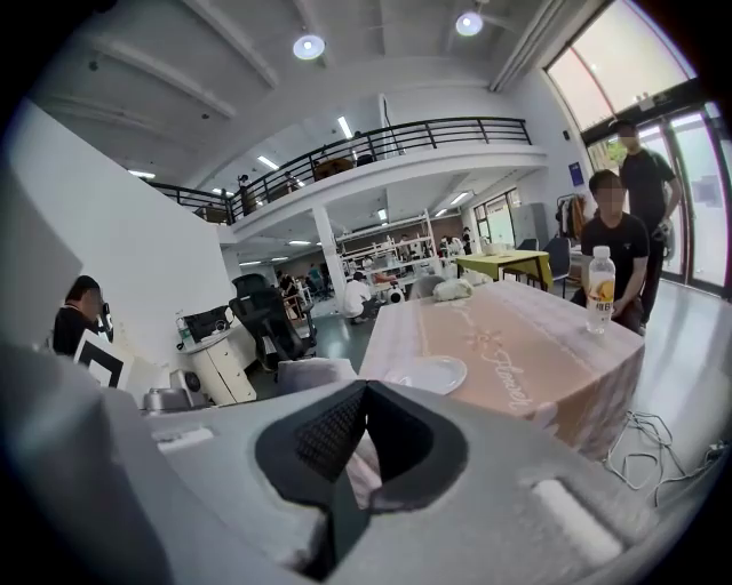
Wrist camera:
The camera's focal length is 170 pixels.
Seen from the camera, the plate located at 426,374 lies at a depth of 0.32 m.
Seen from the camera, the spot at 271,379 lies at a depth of 1.66 m.
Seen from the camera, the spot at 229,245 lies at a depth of 3.40 m.
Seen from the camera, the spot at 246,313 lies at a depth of 1.17 m.
